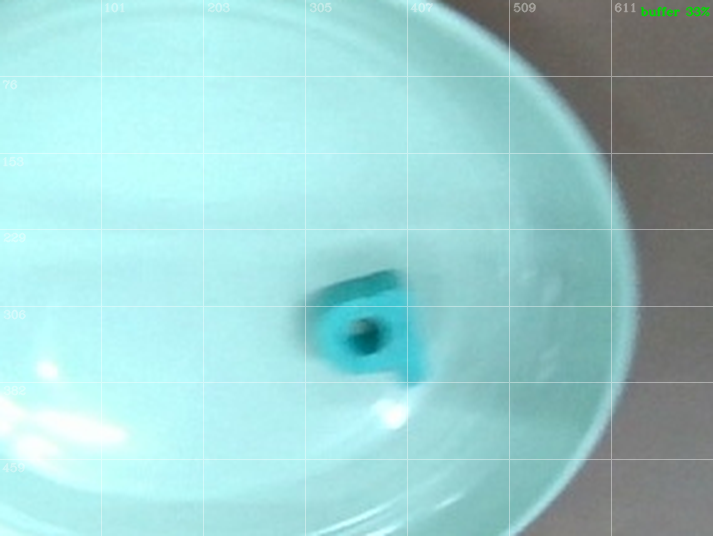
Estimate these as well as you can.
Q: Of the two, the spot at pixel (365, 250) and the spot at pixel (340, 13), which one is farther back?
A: The spot at pixel (365, 250).
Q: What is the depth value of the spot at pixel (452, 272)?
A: 231 millimeters.
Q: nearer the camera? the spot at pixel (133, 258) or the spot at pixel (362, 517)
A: The spot at pixel (133, 258).
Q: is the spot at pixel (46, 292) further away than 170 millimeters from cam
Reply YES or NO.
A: YES.
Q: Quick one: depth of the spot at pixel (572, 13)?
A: 204 millimeters.
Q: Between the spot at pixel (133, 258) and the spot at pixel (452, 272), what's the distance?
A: 75 millimeters.
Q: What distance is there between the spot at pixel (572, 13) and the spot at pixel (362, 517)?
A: 142 millimeters.
